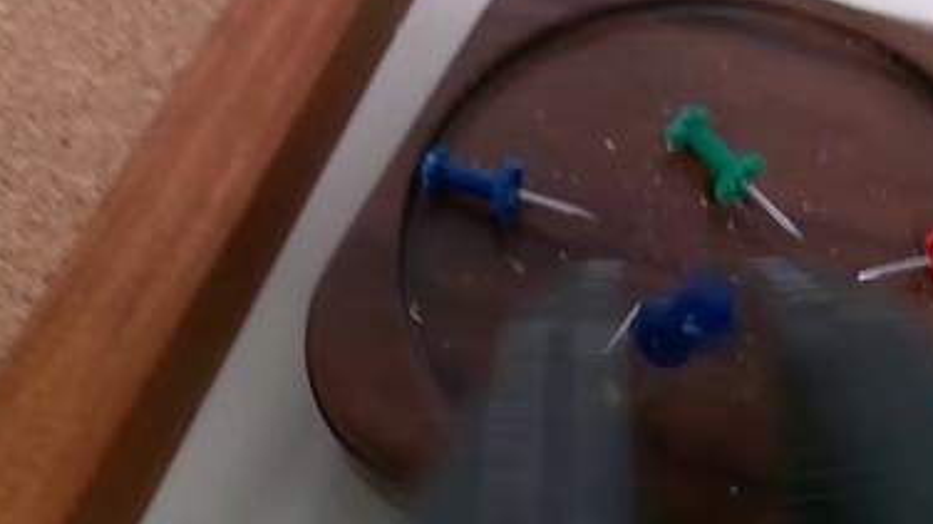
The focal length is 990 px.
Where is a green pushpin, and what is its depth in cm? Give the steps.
Location: (693, 135)
Edges: (678, 116), (802, 240)
Apparent size = sqrt((802 - 678)**2 + (240 - 116)**2) = 175 px
True size ~ 2.6 cm
Depth = focal length * true size / apparent size = 990 * 2.6 / 175 = 14.7 cm
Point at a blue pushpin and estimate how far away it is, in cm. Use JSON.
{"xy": [671, 329], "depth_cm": 11.8}
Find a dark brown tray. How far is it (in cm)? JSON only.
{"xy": [897, 130], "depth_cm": 14.9}
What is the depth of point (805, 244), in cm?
13.8
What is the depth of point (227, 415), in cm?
12.8
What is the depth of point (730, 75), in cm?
15.3
